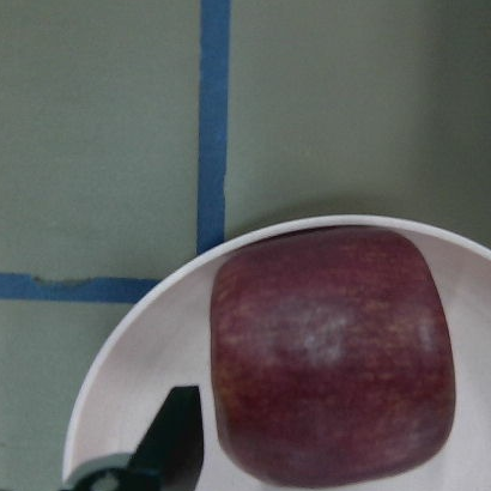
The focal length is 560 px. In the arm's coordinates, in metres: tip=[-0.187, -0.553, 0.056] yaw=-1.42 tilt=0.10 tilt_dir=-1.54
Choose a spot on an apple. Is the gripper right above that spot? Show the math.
Apple: at (333, 368)
Where the gripper would land: (368, 400)
Error right in the image ≈ -0.012 m
Error up in the image ≈ 0.019 m
Image right, in the arm's axes = (cos(yaw), sin(yaw)) = (cos(-1.42), sin(-1.42)) = (0.150, -0.989)
Image up, in the arm's axes = (-sin(yaw), cos(yaw)) = (0.989, 0.150)
Move = error right · image right + error up · image up = -0.012 · (0.150, -0.989) + 0.019 · (0.989, 0.150) = (0.017, 0.015) m
Goal = tip + move = (-0.187, -0.553) + (0.017, 0.015) = (-0.170, -0.538) m
Distance to move = √(0.017² + 0.015²) = 0.023 m
Lined up (within 0.02 m)? 0.023 ≥ 0.02, so no
